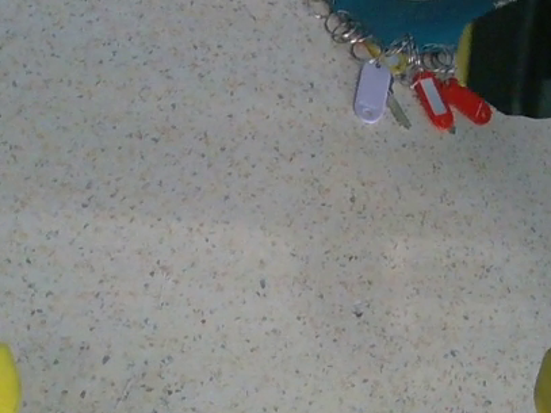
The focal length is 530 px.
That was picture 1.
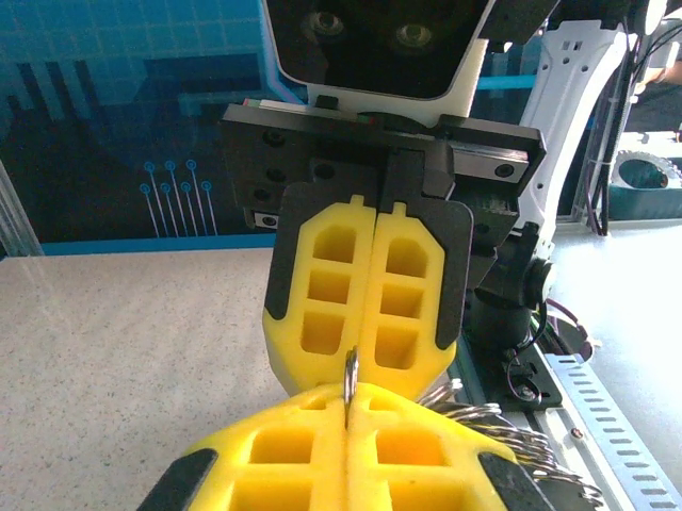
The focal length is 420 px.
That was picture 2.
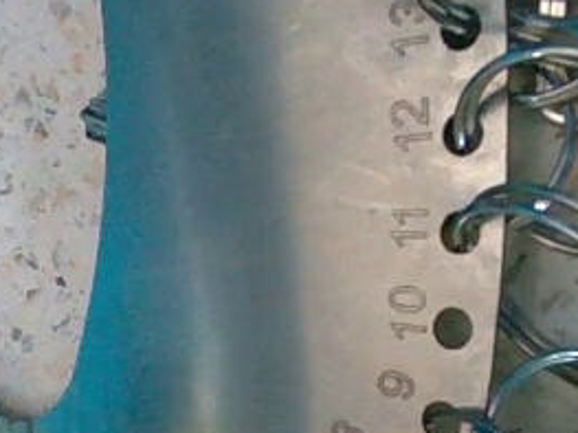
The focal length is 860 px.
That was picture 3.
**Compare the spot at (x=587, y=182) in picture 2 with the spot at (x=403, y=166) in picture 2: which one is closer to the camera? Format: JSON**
{"estimate": "spot at (x=403, y=166) in picture 2"}

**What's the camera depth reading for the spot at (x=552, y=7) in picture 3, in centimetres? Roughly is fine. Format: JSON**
{"estimate_cm": 9}

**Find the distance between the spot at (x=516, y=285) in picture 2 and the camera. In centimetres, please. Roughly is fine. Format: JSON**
{"estimate_cm": 38}

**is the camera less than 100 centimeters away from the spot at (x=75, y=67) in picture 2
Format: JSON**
{"estimate": true}

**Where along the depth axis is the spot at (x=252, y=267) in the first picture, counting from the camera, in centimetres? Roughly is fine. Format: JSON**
{"estimate_cm": 31}

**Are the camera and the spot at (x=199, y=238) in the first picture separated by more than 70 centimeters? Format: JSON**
{"estimate": false}

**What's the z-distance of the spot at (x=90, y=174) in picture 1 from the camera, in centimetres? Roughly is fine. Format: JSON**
{"estimate_cm": 29}

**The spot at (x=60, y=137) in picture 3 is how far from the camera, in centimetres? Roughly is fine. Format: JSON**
{"estimate_cm": 12}

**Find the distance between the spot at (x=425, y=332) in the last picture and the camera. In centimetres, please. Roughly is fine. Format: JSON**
{"estimate_cm": 9}

